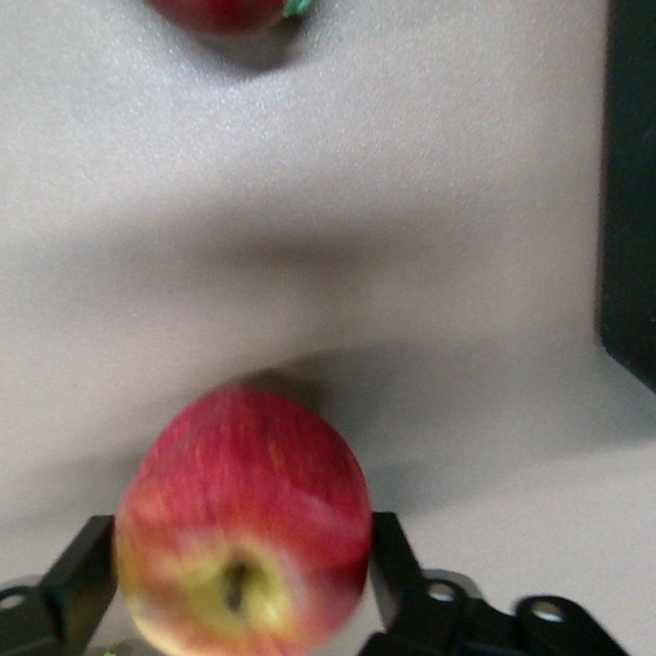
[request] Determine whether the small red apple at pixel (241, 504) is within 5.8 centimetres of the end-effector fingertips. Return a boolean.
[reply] True
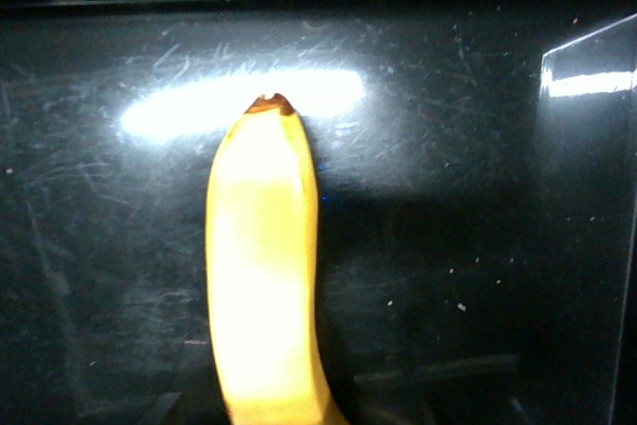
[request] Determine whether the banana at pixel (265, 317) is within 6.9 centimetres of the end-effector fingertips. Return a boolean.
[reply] True
